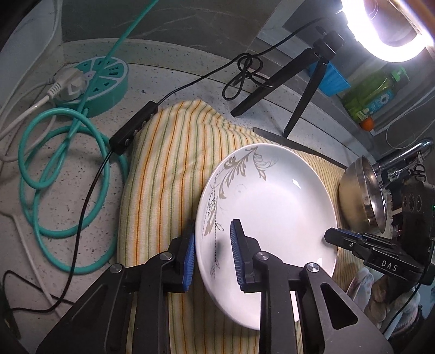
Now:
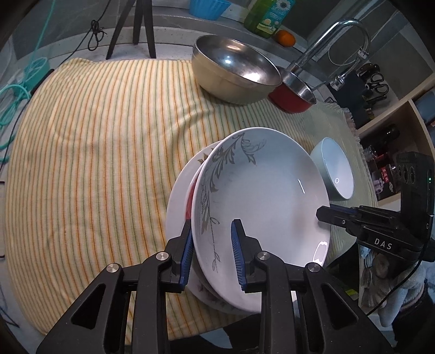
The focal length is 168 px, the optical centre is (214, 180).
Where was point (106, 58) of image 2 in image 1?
[231, 113]
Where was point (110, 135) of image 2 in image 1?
hidden
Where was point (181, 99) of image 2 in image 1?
hidden
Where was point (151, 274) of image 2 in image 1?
on the gripper
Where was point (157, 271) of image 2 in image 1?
on the gripper
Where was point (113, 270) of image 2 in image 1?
on the gripper
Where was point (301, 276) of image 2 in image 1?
on the gripper
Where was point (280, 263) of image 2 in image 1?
on the gripper
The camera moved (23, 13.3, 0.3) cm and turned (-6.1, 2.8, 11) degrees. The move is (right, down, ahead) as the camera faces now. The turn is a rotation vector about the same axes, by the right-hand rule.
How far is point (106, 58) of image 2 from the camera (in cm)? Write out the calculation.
Same point in image 1: (231, 113)
Lens distortion: too large to triangulate
Depth ≈ 23.2 cm
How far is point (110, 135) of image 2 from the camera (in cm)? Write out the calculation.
Same point in image 1: hidden, so can't triangulate
Depth ≈ 16.1 cm
